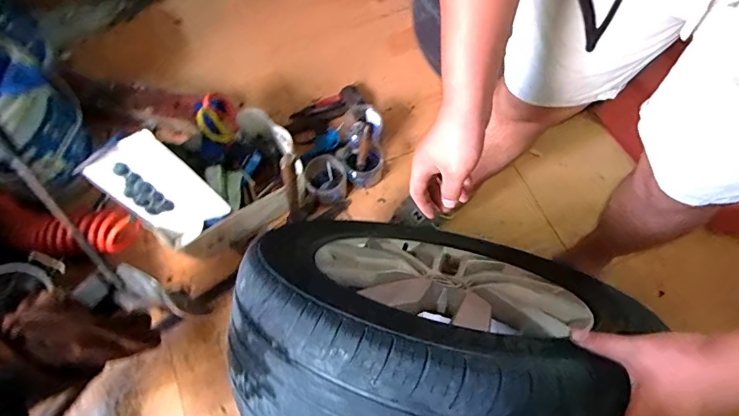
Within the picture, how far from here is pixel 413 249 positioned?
865mm

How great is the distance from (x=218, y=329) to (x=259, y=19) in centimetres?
95.3

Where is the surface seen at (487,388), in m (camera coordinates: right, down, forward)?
(0.105, 0.161, 0.378)

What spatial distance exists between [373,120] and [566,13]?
62.8cm

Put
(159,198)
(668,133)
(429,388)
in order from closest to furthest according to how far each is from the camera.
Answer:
1. (429,388)
2. (668,133)
3. (159,198)

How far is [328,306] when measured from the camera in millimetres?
446

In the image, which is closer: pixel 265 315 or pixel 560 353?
pixel 560 353

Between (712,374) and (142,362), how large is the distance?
1.055 metres

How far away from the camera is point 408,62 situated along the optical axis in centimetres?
130.4

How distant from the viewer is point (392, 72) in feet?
4.225

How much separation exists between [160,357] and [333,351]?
769mm

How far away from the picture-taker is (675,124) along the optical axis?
57.6 centimetres

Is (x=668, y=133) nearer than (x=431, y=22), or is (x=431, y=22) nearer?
(x=668, y=133)

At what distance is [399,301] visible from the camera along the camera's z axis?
1.750ft

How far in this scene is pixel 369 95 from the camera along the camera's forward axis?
49.52 inches

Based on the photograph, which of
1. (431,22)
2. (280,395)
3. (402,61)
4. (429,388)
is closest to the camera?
(429,388)

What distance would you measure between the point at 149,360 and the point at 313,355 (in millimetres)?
754

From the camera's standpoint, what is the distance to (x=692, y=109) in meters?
0.550

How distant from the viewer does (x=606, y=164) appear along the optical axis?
3.799ft

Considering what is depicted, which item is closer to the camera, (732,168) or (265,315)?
(265,315)

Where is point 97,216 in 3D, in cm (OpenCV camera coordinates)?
(-61.4, 2.0, 95.8)

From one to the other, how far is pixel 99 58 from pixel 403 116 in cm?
92.8

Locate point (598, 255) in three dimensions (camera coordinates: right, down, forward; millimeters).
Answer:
(486, 101, 898)
